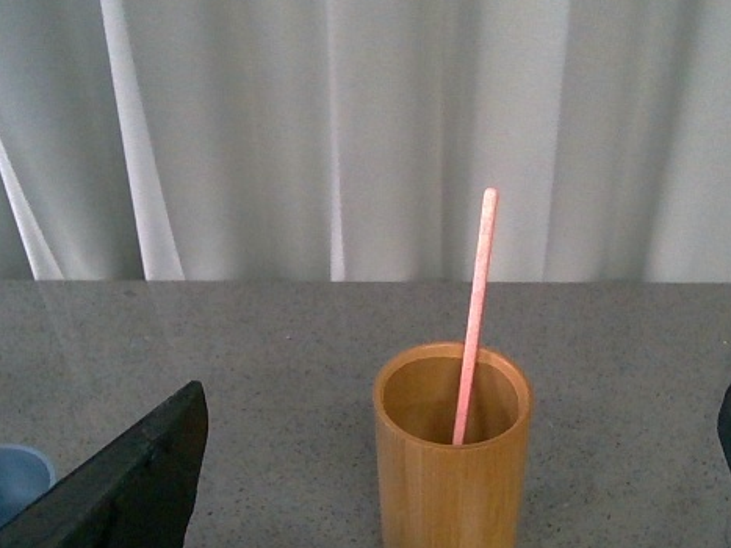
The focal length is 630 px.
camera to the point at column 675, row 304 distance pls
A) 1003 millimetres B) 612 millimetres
B

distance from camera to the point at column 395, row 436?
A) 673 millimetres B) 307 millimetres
B

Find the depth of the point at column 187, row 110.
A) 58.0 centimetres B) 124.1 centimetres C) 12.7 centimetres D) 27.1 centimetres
A

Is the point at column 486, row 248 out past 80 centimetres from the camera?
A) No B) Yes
A

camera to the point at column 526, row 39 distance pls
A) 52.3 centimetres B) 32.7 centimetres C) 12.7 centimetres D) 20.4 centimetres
A

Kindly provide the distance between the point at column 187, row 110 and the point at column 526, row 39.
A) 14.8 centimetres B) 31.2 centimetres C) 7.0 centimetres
B

